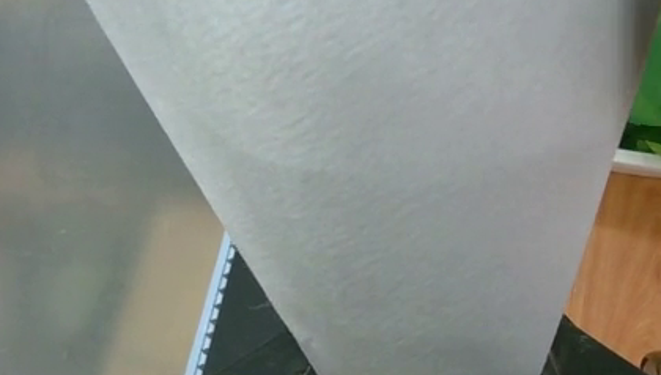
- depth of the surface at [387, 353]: 85 mm
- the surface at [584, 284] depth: 429 mm
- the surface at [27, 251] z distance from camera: 542 mm
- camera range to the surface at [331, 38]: 66 mm
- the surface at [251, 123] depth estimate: 71 mm
